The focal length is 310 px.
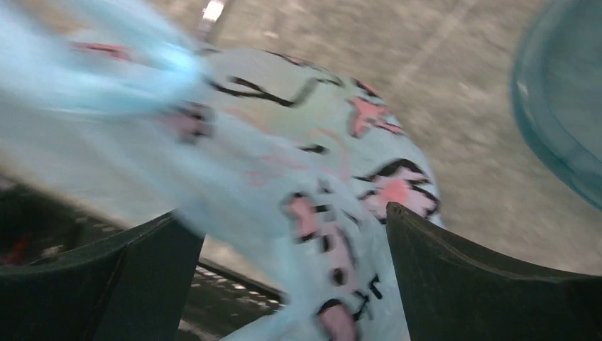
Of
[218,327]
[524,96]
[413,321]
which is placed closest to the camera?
[413,321]

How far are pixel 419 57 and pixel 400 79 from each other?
29mm

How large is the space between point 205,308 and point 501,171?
329mm

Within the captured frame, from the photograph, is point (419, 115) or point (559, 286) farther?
point (419, 115)

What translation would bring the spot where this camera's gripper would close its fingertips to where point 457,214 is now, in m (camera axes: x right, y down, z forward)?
(0.147, 0.024, 0.138)

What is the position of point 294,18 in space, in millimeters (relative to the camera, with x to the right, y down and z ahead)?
(-13, -160, 328)

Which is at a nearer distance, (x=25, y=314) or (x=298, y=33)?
(x=25, y=314)

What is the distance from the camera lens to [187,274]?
0.12 meters

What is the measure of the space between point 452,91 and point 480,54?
0.141 ft

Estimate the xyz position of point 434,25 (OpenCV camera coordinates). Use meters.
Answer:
(0.125, -0.140, 0.299)

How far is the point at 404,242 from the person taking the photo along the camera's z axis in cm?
11.9

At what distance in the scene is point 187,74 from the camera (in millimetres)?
78

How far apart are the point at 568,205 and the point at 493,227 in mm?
64

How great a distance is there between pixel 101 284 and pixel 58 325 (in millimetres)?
12

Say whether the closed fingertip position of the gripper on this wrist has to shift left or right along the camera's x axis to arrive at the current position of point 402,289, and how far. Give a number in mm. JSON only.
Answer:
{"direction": "right", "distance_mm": 44}

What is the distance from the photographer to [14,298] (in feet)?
0.17

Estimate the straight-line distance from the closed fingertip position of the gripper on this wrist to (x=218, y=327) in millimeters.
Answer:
250

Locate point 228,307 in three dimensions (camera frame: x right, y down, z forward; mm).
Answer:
(-83, 148, 327)

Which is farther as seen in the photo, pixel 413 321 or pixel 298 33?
pixel 298 33

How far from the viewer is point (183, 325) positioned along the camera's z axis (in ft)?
1.10

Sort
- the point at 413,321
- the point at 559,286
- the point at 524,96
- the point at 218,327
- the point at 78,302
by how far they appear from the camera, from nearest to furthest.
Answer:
the point at 559,286, the point at 78,302, the point at 413,321, the point at 524,96, the point at 218,327

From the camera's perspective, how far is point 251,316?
321mm

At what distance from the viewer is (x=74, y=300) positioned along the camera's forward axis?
2.55 inches

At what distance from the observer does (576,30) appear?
0.27m

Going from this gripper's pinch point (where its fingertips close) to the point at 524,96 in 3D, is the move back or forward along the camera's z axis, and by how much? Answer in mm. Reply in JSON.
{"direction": "forward", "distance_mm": 56}

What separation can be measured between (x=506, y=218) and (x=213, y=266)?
296 millimetres

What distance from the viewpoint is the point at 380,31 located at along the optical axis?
12.17 inches
